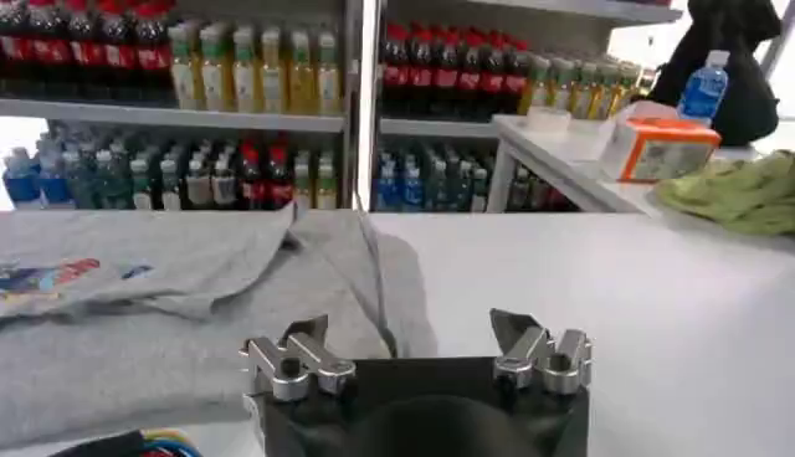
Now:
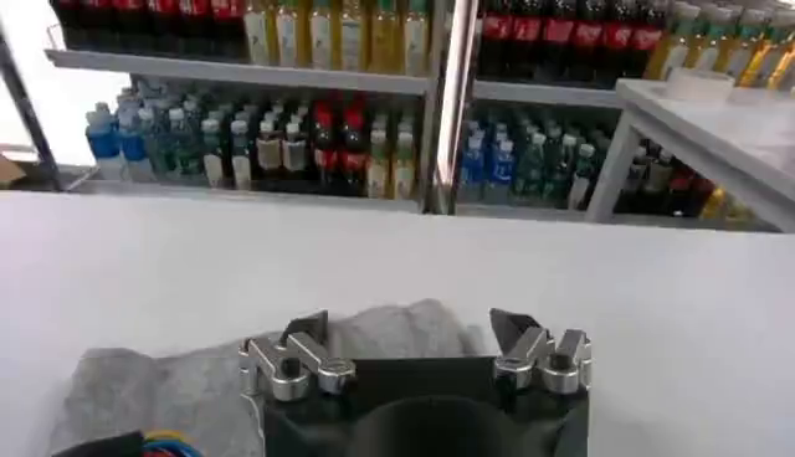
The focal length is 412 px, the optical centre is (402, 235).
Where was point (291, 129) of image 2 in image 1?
[219, 166]
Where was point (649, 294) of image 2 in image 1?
[476, 250]
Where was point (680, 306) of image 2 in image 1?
[494, 255]
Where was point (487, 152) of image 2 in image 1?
[398, 178]
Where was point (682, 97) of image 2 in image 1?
[537, 128]
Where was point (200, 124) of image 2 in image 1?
[128, 165]
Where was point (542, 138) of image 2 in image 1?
[443, 165]
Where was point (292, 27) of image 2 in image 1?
[217, 77]
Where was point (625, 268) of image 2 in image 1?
[465, 238]
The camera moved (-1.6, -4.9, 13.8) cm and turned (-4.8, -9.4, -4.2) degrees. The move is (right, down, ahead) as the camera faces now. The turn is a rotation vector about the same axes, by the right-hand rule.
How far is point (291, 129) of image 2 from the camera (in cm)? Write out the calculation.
Same point in image 1: (219, 166)
Lens distortion: small
With the camera's turn undone = (219, 166) rotated by (4.8, 9.4, 4.2) degrees = (299, 124)
Disparity in x = 299 - 291 = 8 px, too small to triangulate
Estimated depth: about 105.1 cm
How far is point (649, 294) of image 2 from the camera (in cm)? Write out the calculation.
Same point in image 1: (476, 250)
Lens distortion: small
With the camera's turn undone = (476, 250) rotated by (4.8, 9.4, 4.2) degrees = (548, 223)
Disparity in x = 548 - 649 = -101 px
Pixels from centre = 548 - 402 = 146 px
Depth = (focal length * move right - pixels from centre * move ahead) / disparity = (412 * (-1.6) - 146 * 13.8) / (-101) = (-659.2 - 2014.8) / (-101) = -2674 / (-101) = 26.5 cm
